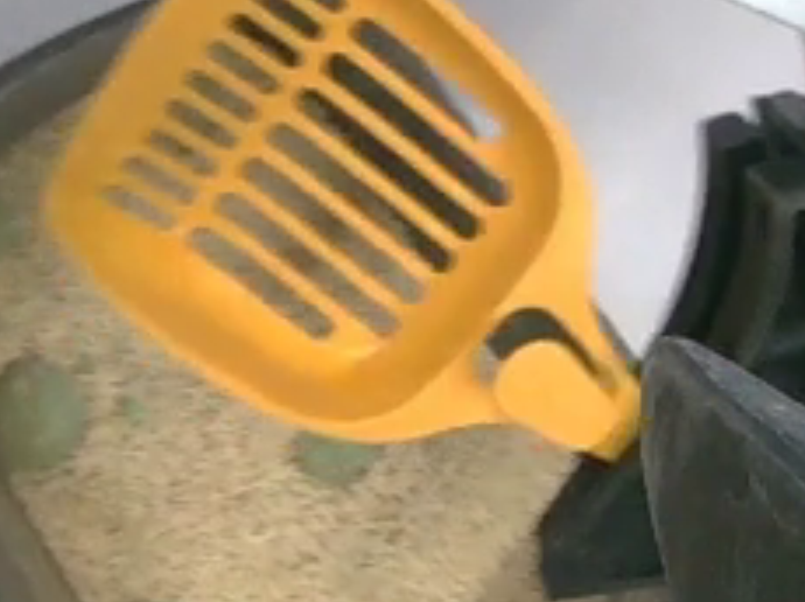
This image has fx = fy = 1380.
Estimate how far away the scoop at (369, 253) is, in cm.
32.3
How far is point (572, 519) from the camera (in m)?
0.329
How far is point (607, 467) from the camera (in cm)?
32.4
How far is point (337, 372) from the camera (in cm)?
33.1
